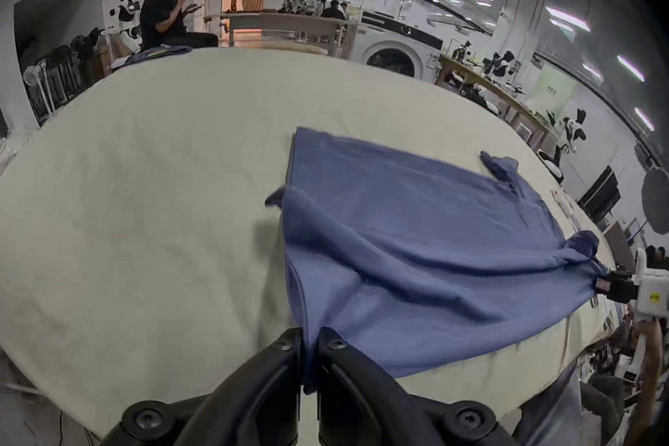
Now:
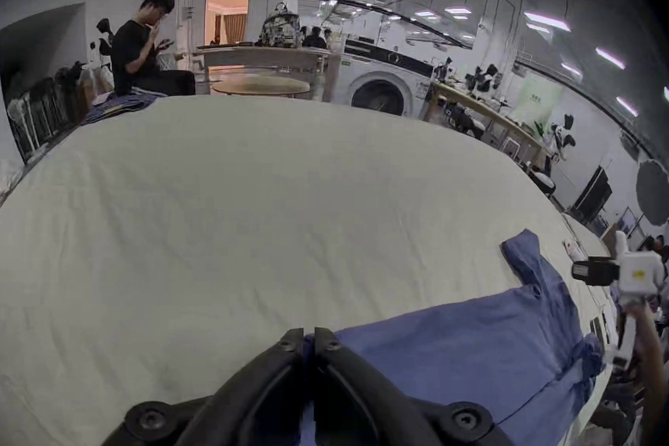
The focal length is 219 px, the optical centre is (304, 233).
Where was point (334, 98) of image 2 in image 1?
[350, 62]
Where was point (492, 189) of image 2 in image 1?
[482, 132]
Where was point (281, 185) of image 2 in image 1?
[310, 92]
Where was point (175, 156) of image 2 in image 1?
[227, 75]
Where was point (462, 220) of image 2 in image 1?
[447, 134]
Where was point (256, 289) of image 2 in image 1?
[296, 128]
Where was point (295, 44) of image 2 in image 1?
[316, 13]
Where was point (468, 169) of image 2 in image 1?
[461, 115]
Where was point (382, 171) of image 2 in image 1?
[384, 97]
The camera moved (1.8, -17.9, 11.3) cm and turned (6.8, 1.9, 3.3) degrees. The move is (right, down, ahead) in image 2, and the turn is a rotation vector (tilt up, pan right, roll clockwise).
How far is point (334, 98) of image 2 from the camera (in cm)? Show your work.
Same point in image 1: (350, 62)
Lens distortion: too large to triangulate
Depth by eye ≈ 117.1 cm
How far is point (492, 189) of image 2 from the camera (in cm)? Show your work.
Same point in image 1: (482, 132)
Lens distortion: too large to triangulate
Depth by eye ≈ 47.0 cm
